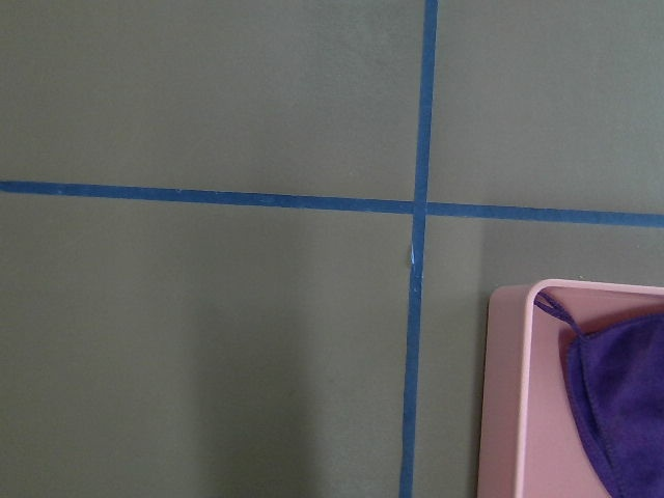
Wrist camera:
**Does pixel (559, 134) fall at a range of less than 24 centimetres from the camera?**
No.

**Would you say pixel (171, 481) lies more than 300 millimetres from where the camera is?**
Yes.

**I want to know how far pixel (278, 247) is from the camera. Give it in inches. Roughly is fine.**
Somewhere near 15 inches.

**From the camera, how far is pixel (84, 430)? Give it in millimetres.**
That's 383 millimetres.

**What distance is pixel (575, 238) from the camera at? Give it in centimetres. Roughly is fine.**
Pixel (575, 238) sits about 38 centimetres away.

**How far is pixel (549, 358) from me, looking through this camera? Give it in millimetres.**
Looks like 374 millimetres.

